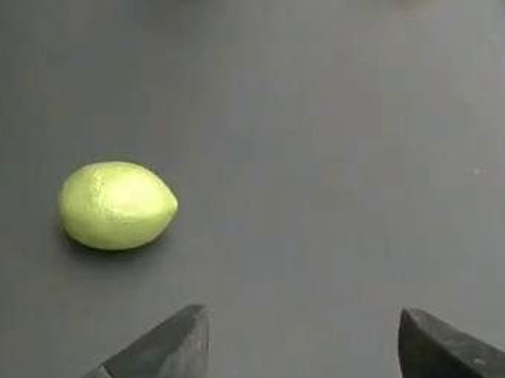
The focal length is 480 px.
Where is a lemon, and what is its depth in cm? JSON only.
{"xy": [117, 200], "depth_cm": 24.5}
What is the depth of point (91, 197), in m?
0.24
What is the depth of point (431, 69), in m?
0.42
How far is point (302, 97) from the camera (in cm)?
36.7
